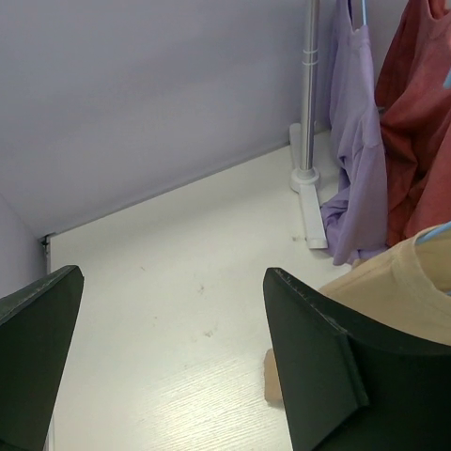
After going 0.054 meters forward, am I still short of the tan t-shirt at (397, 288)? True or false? True.
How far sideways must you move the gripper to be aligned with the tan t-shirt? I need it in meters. 0.185 meters to the right.
